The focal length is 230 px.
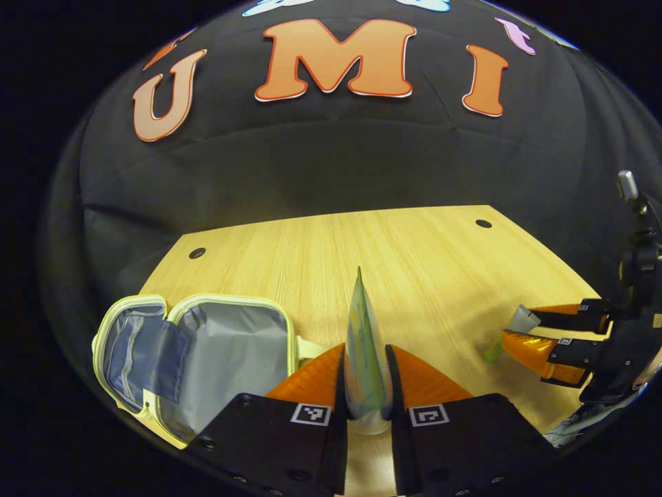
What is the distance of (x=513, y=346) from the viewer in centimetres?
13.6

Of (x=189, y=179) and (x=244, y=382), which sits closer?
(x=244, y=382)

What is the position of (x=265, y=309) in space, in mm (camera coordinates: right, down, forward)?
(-99, 101, 307)

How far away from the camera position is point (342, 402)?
0.07m

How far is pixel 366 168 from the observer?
55.2 centimetres

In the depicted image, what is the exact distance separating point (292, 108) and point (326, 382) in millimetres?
577

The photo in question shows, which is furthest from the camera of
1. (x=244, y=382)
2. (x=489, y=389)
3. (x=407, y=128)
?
(x=407, y=128)

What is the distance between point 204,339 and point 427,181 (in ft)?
2.32

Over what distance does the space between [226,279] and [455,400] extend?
495 mm

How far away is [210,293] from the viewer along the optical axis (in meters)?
0.42

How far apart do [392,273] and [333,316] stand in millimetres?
153

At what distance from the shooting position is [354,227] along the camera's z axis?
0.57 meters

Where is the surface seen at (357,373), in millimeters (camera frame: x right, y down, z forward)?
(11, 70, 93)

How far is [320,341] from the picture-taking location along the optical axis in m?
0.30

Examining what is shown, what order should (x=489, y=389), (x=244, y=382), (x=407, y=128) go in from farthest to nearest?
(x=407, y=128), (x=244, y=382), (x=489, y=389)

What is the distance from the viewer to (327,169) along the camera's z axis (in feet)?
1.79

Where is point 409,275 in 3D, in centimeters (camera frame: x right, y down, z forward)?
(14.9, 5.9, 39.7)

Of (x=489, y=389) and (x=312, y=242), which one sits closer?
(x=489, y=389)

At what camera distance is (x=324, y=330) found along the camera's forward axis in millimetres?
321

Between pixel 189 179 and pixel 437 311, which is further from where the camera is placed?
pixel 189 179

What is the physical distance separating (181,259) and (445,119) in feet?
2.88

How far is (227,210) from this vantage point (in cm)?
61.5

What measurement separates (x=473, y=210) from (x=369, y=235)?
393 millimetres
